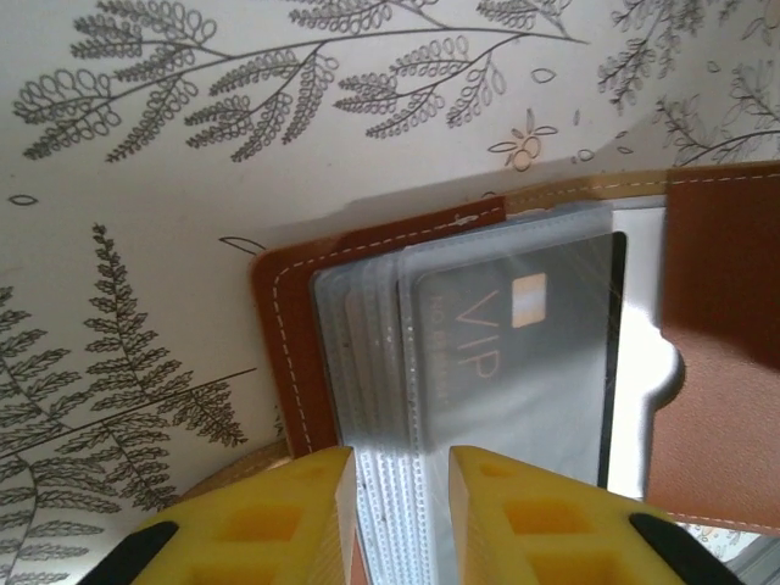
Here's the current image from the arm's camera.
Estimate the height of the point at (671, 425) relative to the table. 0.022m
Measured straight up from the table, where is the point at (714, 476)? 0.032m
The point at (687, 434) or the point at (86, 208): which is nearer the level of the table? The point at (86, 208)
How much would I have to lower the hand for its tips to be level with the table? 0.019m
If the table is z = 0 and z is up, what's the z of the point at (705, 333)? 0.025m
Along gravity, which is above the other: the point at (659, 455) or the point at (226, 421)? The point at (659, 455)
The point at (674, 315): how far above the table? 0.017m
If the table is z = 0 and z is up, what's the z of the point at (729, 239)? 0.025m
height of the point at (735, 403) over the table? 0.033m
